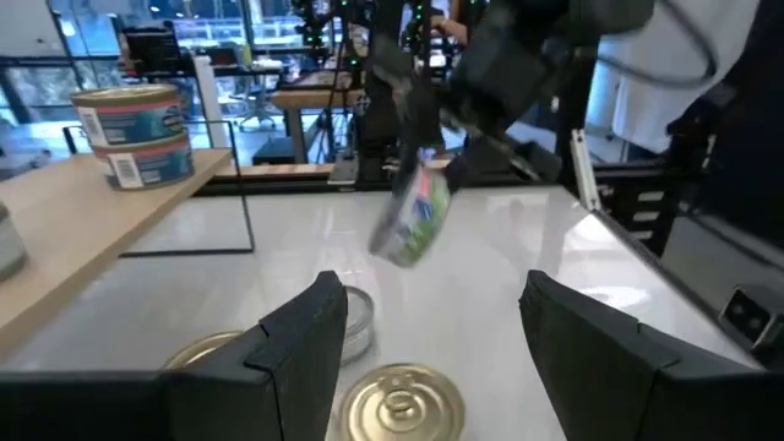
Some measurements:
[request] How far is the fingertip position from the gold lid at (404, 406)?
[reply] 19.7 cm.
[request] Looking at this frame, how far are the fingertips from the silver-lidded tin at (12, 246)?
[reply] 27.9 cm.
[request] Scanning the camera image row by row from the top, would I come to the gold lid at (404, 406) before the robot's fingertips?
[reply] No.
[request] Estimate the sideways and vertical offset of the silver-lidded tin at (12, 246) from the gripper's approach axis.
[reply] Left 24.6 cm / down 4.0 cm.
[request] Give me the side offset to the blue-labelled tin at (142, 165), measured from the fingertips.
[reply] Left 24.3 cm.
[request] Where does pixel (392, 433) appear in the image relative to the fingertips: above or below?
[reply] Below.
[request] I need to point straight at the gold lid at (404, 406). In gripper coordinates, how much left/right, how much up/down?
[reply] Left 0.4 cm / down 15.7 cm.
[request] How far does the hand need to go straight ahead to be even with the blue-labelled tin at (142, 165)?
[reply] 26.0 cm.
